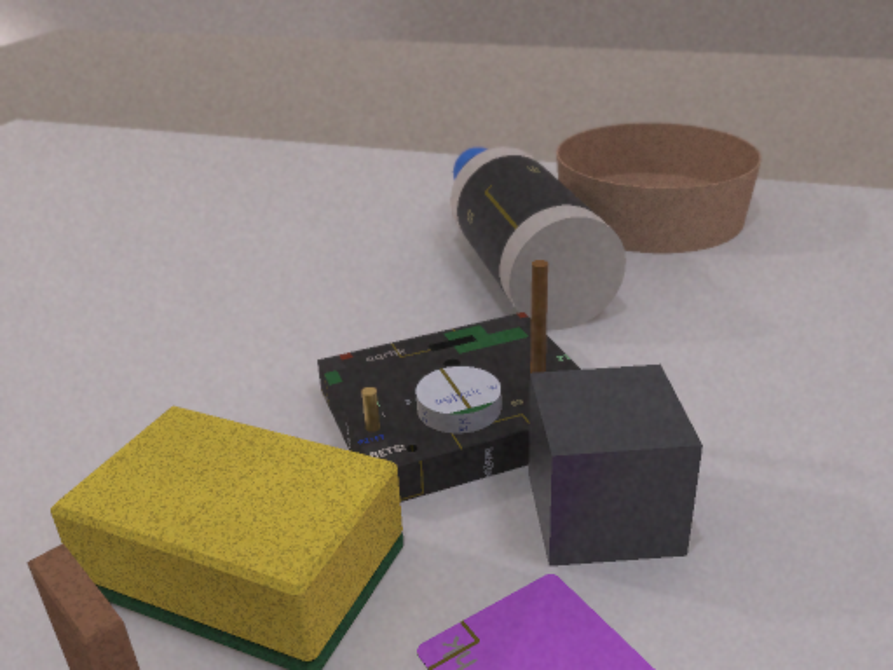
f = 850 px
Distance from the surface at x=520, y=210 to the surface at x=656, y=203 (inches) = 4.0
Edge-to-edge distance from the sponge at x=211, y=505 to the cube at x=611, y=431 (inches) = 1.9
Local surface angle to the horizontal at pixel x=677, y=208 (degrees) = 84
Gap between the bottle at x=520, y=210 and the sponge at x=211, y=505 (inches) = 5.6
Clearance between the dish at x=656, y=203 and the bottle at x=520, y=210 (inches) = 0.5
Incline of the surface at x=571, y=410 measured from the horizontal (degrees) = 0
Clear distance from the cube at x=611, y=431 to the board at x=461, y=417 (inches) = 0.2
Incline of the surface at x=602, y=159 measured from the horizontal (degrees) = 84
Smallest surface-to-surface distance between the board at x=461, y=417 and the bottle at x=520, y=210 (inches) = 0.2
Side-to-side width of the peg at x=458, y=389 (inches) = 1.3
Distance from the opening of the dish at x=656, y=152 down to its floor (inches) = 1.3
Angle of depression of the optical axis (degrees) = 31
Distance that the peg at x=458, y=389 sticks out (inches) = 0.3
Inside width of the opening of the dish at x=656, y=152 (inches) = 4.6
